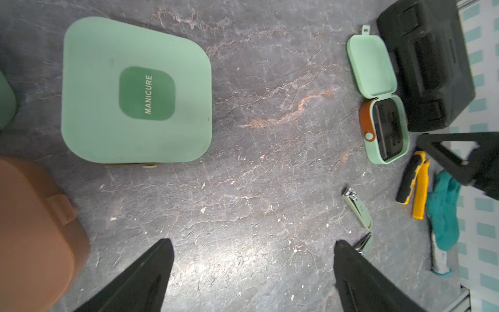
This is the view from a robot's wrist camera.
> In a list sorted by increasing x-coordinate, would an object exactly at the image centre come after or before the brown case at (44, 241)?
after
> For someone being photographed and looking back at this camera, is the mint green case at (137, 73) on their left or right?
right
